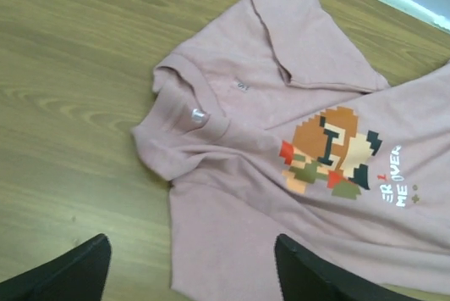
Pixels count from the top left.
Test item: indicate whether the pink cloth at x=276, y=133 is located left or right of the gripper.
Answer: right
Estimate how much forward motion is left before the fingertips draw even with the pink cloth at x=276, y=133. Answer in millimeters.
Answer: around 216mm
